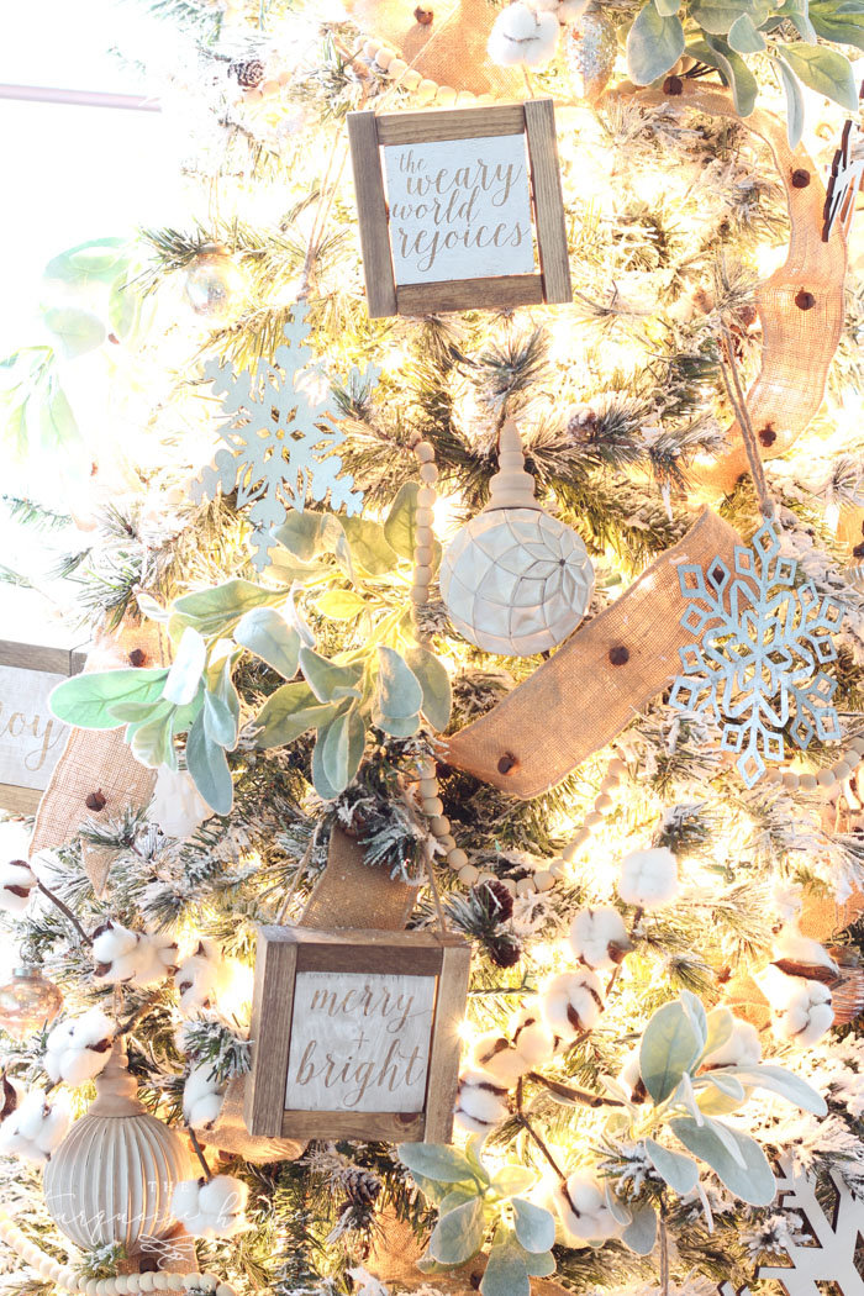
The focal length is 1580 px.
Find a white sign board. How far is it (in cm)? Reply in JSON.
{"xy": [359, 1042], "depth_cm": 92.8}
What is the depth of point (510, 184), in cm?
94.4
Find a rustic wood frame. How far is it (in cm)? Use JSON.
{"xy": [352, 958], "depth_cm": 92.5}
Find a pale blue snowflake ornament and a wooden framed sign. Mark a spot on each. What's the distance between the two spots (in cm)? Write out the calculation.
Pale blue snowflake ornament: pixel (758, 652), depth: about 95.5 cm
Wooden framed sign: pixel (356, 1033), depth: about 92.7 cm
Gap in the image plane: about 32.9 cm
Depth gap = 95.5 - 92.7 = 2.8 cm
Straight-line distance = sqrt(gap in the image plane^2 + depth gap^2) = sqrt(32.9^2 + 2.8^2) = 33.0 cm
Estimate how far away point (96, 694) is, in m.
0.911
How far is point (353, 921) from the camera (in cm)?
96.4
